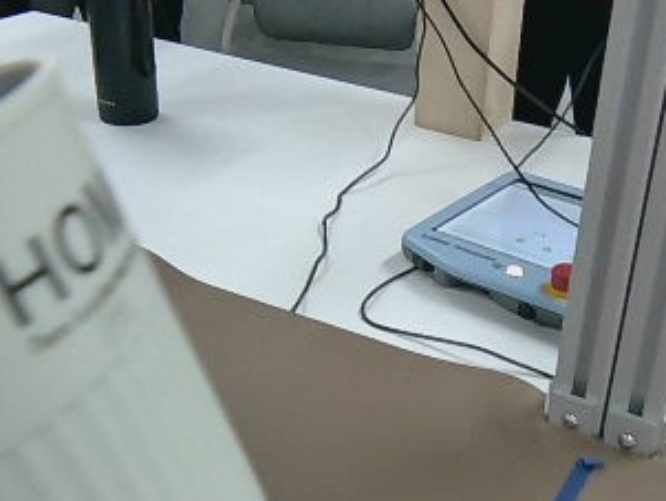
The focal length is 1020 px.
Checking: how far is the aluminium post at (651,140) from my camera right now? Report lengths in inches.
18.3 in.

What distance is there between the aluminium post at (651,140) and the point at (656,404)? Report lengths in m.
0.145 m.

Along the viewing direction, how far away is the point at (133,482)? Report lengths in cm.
15.4 cm.

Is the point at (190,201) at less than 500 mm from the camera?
No.

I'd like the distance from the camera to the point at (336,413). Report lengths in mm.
574 mm.

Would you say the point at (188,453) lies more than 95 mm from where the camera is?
Yes.

